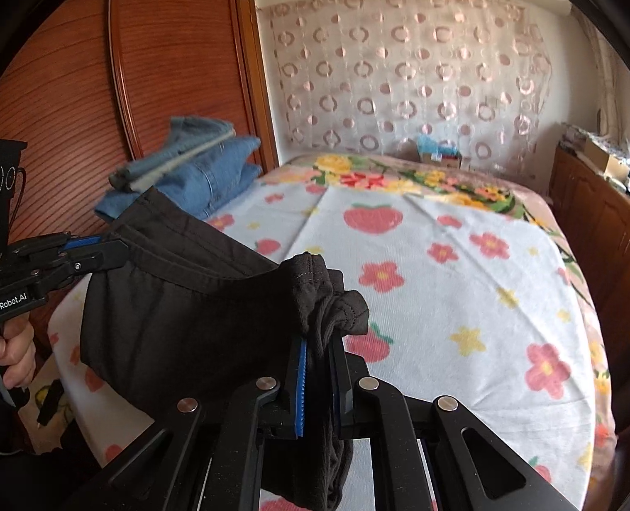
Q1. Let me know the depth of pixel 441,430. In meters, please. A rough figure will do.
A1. Somewhere near 0.05 meters.

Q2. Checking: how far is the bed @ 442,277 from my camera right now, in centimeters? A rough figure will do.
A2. The depth is 28 centimeters.

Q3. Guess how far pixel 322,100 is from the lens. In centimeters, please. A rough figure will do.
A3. Maybe 183 centimeters.

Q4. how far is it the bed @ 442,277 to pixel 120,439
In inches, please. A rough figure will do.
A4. I'd say 15 inches.

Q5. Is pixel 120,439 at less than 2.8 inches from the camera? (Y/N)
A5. N

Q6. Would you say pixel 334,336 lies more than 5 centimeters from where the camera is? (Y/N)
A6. Y

